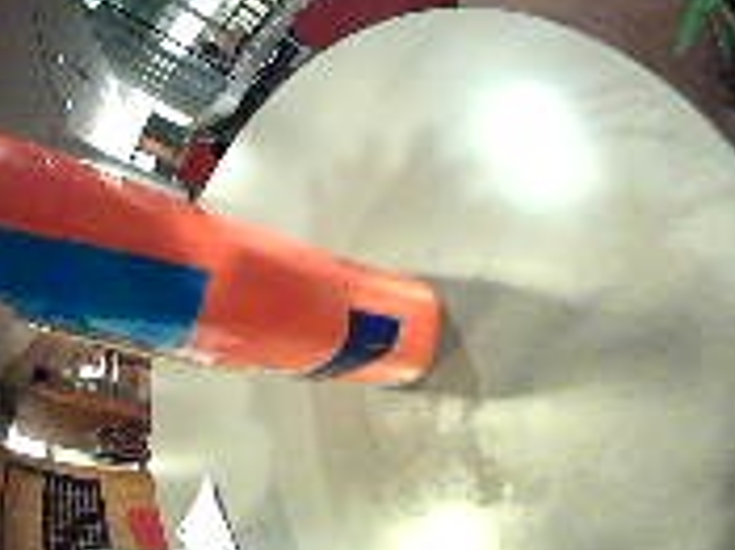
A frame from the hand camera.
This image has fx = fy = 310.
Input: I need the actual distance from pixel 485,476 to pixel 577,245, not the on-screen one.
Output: 9.8 centimetres
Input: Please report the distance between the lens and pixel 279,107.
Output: 43.8 centimetres
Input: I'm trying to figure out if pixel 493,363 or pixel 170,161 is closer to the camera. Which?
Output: pixel 493,363
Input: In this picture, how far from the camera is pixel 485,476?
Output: 10.6 centimetres
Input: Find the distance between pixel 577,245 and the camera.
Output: 10.3 centimetres
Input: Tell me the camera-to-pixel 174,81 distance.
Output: 298.5 centimetres
